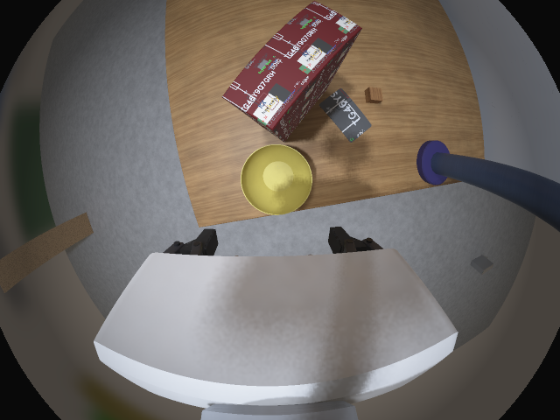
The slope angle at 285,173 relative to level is 0°.
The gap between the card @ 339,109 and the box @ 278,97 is 0.006 m.
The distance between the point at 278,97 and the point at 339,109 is 0.213 m.
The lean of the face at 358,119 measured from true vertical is 90°.
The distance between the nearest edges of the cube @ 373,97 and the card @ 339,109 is 0.019 m.
